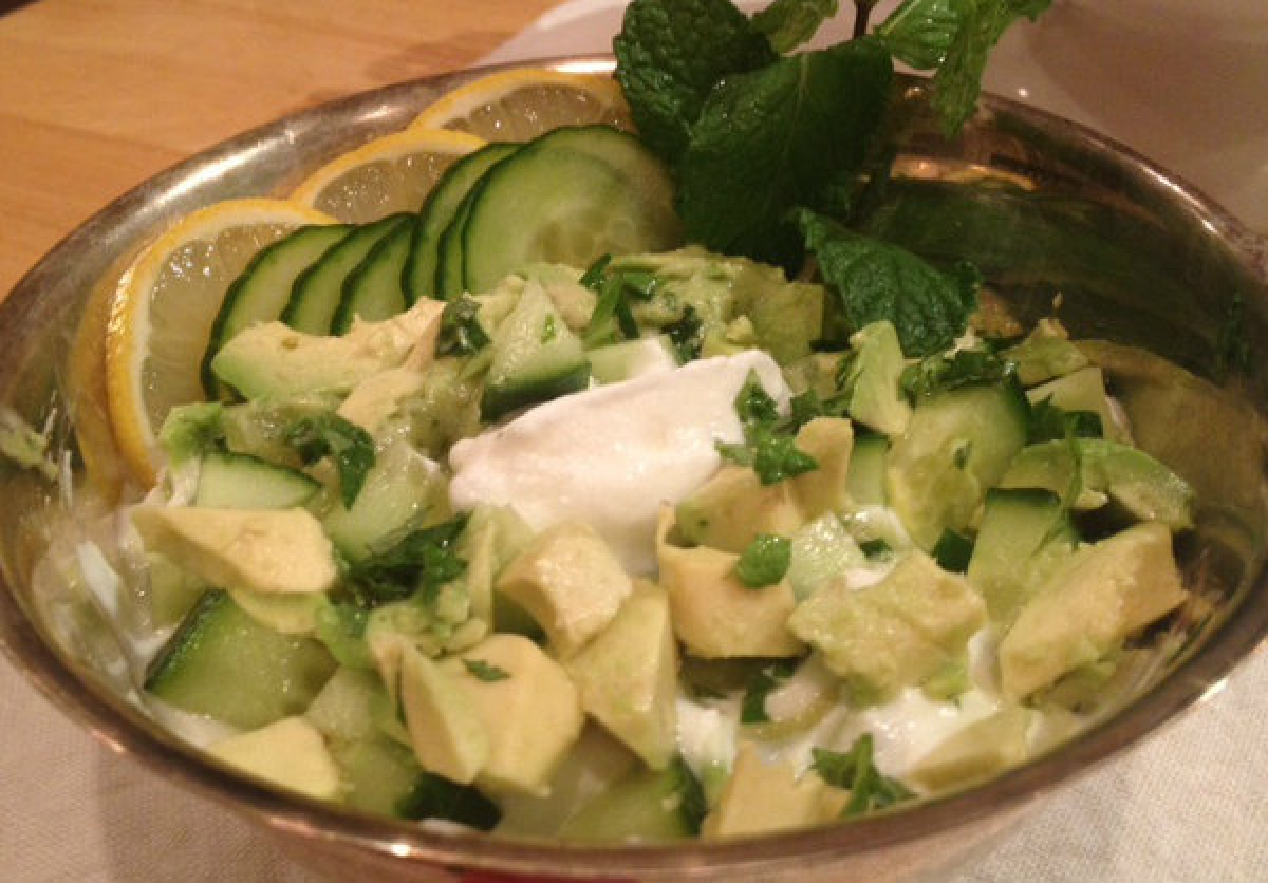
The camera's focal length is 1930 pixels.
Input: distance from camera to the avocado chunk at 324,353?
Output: Somewhere near 13.2 in.
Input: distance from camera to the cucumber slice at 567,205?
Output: Somewhere near 14.6 in.
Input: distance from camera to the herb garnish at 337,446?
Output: Somewhere near 12.4 in.
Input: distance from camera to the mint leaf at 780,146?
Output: Somewhere near 14.3 in.
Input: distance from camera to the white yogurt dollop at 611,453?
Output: Somewhere near 12.2 in.
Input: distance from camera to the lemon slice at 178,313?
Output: Somewhere near 13.7 in.
